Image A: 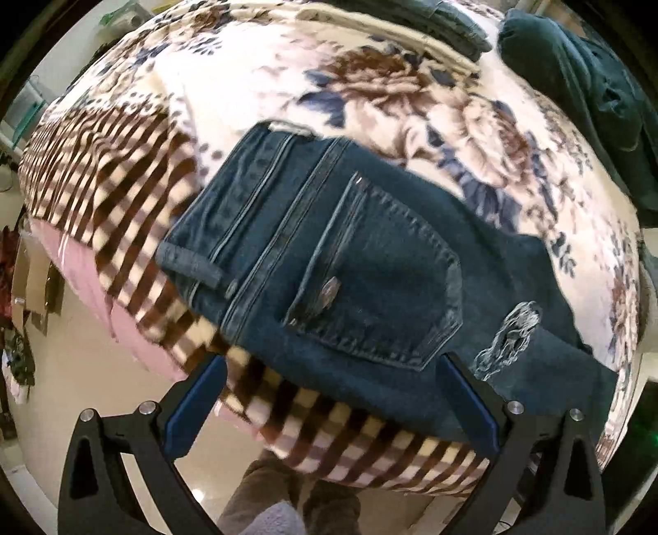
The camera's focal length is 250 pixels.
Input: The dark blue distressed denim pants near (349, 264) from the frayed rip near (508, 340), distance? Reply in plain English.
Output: ~17.9 centimetres
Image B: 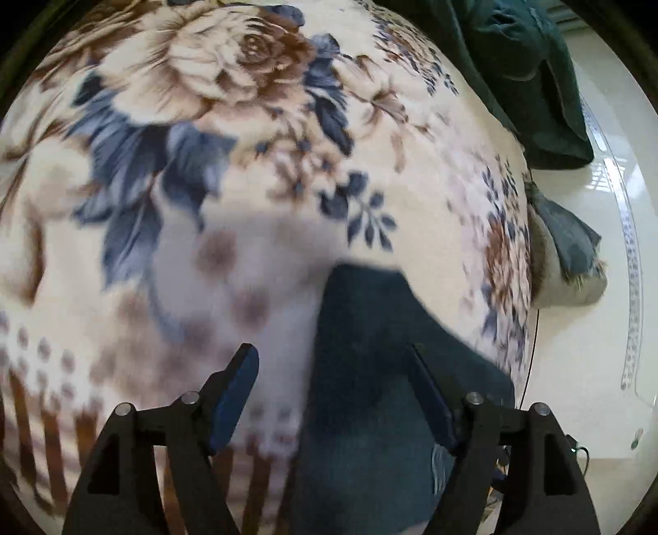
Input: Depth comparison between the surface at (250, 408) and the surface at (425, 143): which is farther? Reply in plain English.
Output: The surface at (425, 143) is the farther one.
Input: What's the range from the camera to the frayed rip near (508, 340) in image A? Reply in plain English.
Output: The depth is 19.5 centimetres.
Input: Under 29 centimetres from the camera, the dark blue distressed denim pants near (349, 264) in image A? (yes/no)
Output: Yes.
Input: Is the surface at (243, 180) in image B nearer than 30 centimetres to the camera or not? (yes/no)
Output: Yes.
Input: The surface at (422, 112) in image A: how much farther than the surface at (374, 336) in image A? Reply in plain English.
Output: 6.4 centimetres, approximately.
